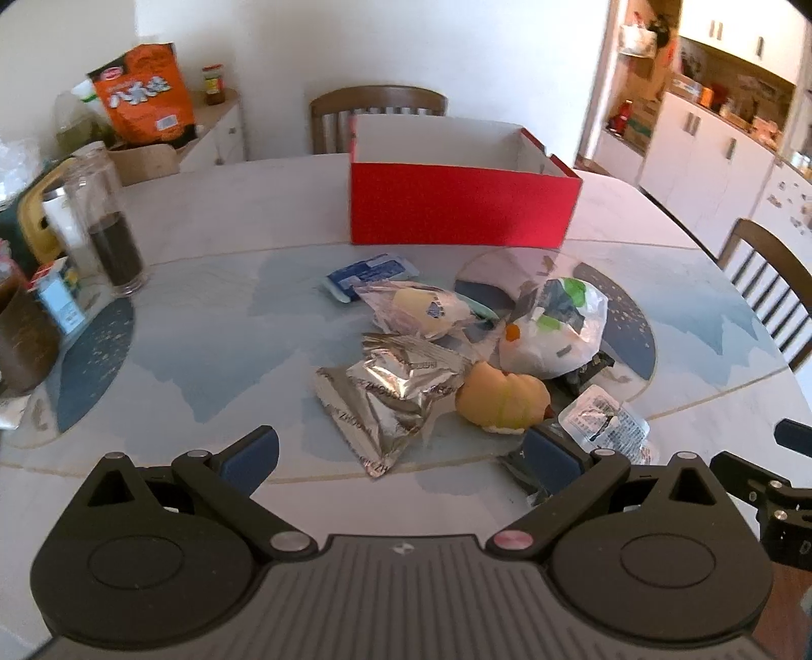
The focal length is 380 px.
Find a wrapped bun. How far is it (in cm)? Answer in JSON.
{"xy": [416, 310], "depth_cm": 31.1}
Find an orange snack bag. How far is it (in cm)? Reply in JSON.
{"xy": [142, 97], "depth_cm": 49.6}
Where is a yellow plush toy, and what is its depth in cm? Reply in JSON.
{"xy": [503, 396], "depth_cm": 26.2}
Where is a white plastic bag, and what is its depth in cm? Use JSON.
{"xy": [559, 325], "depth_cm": 28.7}
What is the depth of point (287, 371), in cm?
31.9
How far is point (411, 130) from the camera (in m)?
0.53
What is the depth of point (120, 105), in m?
0.48
